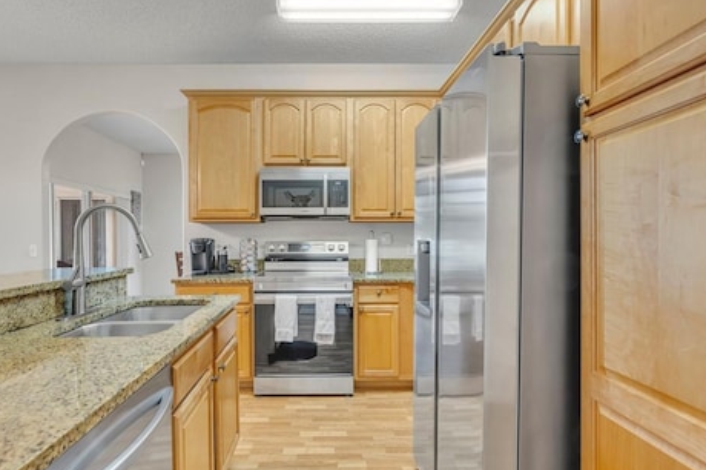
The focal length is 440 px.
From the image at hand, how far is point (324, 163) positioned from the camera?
12.2ft

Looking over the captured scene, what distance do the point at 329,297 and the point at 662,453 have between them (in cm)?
259

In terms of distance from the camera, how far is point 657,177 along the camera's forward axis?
0.87 meters

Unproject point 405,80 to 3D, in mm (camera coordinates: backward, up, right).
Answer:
(-4027, 1409, 474)

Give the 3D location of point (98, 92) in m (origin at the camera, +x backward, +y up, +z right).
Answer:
(-3.97, 1.32, -2.37)

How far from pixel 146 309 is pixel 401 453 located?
1606 mm

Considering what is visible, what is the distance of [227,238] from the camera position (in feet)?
13.1

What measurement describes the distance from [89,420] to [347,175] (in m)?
3.01

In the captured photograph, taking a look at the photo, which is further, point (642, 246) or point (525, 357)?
point (525, 357)

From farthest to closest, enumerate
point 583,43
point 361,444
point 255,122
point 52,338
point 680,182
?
1. point 255,122
2. point 361,444
3. point 52,338
4. point 583,43
5. point 680,182

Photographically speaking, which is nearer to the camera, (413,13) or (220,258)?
(413,13)

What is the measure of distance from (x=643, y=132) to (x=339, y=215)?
114 inches

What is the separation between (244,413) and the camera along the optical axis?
300 centimetres

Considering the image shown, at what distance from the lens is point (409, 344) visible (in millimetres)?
3447

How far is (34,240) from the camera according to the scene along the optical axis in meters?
3.97

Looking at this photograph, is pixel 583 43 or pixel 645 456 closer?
pixel 645 456

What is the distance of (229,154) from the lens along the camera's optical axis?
12.0 ft

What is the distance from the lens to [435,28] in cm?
336

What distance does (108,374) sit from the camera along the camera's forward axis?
102cm

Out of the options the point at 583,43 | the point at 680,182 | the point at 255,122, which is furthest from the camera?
the point at 255,122

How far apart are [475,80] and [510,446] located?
3.52 ft

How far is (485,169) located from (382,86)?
300 centimetres

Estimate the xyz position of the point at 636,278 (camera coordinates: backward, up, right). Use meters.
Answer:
(-0.93, -0.09, 0.58)
